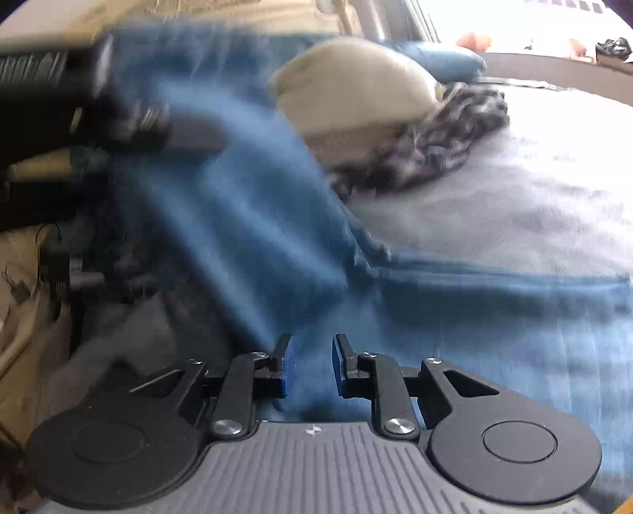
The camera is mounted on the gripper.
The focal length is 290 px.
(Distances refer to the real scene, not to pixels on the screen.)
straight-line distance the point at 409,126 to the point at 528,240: 319 mm
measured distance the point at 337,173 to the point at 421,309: 262 mm
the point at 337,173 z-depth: 393 mm
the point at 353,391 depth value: 93 mm
